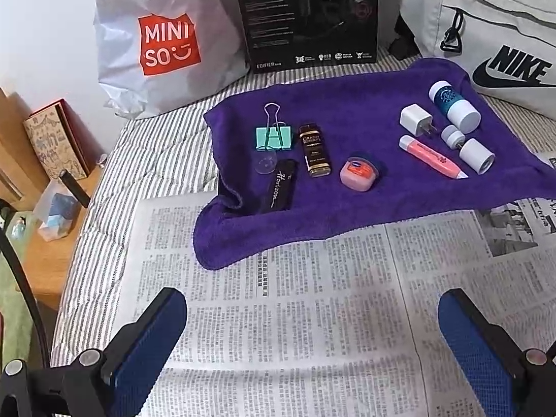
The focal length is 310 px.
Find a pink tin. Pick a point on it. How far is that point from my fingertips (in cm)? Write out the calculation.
Where the fingertips would meet: at (312, 284), depth ≈ 13.1 cm
Pink tin: at (358, 172), depth ≈ 30.3 cm
Ahead = object depth - fingertip depth = 30.3 - 13.1 = 17.2 cm
Right of the fingertips ≈ 4.5 cm
Down from the fingertips ≈ -6.4 cm
Straight-line distance = √(ahead² + right² + down²) = √(17.2² + 4.5² + (-6.4)²) = 18.9 cm
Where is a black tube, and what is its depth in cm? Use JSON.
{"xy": [281, 186], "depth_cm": 31.2}
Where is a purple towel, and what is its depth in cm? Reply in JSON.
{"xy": [358, 200], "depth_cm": 26.8}
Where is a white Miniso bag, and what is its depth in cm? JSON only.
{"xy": [155, 22], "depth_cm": 32.1}
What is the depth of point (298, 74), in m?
0.48
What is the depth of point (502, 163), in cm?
31.2
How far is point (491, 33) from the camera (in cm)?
33.7
